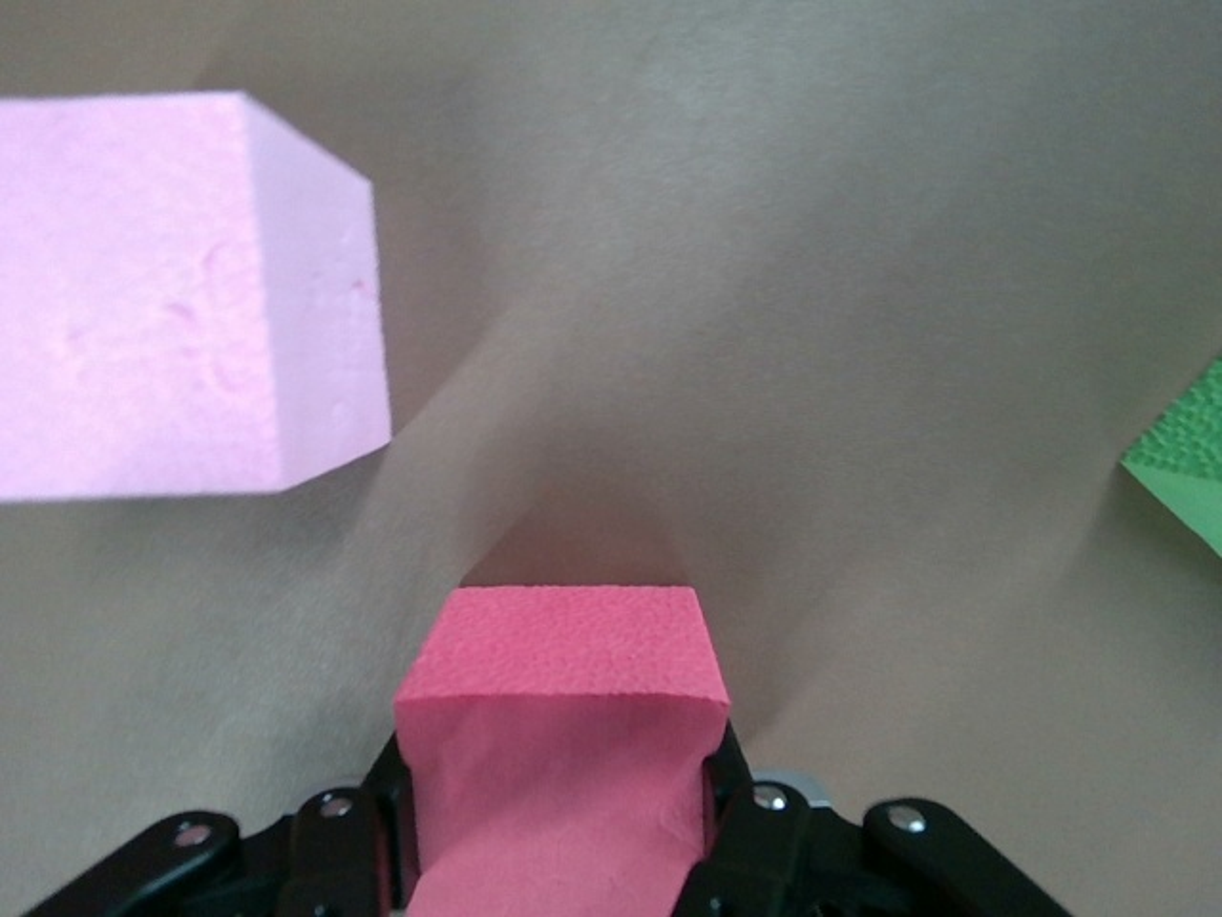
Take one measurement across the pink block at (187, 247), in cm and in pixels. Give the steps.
True span ≈ 5.9 cm
Opposite edges: (182, 96), (196, 491)
Apparent span = √((196 - 182)² + (491 - 96)²) = 395 px
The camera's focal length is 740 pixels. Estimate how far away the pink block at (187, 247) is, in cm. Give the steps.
Depth = focal length × true span / apparent span = 740 × 5.9 / 395 = 11.1 cm
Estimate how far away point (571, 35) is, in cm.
16.5
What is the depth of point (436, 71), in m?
0.165
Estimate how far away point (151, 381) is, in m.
0.114
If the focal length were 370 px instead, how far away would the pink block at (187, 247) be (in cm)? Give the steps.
Depth = focal length × true span / apparent span = 370 × 5.9 / 395 = 5.5 cm
